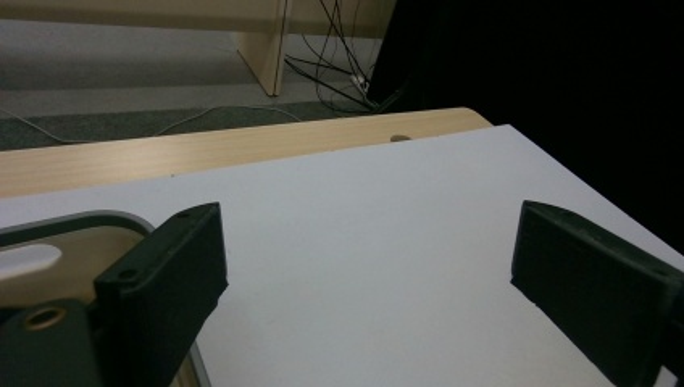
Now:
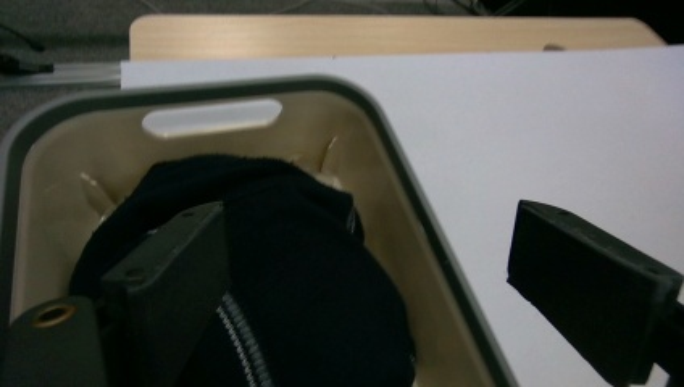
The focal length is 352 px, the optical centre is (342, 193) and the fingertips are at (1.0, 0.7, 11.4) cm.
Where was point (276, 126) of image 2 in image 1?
[60, 267]
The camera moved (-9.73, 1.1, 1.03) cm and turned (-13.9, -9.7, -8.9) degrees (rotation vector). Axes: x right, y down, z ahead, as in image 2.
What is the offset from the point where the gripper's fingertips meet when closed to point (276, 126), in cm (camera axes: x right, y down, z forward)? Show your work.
Match in image 1: (60, 267)
Lens distortion: small
With the camera's turn undone = (60, 267) rotated by (13.9, 9.7, 8.9) degrees = (147, 142)
Shift in x = 147 − 276 = -129 px
Pixels from centre = 147 − 342 = -195 px
Depth = (focal length × move right − pixels from centre × move ahead) ÷ shift = (352 × (-9.73) − (-195) × 1.03) ÷ (-129) = (-3424.96 − (-200.85)) ÷ (-129) = -3224.11 ÷ (-129) = 25.0 cm
Right of the camera = (x − centre x) × depth ÷ focal length = (276 − 342) × 25.0 ÷ 352 = -4.7 cm
Down from the camera = (y − centre y) × depth ÷ focal length = (126 − 193) × 25.0 ÷ 352 = -4.8 cm
Offset = (right, down, depth) − fingertips = (-4.7, -4.8, 25.0) − (1.0, 0.7, 11.4) = (-5.7, -5.5, 13.6) cm
Between the fingers? no
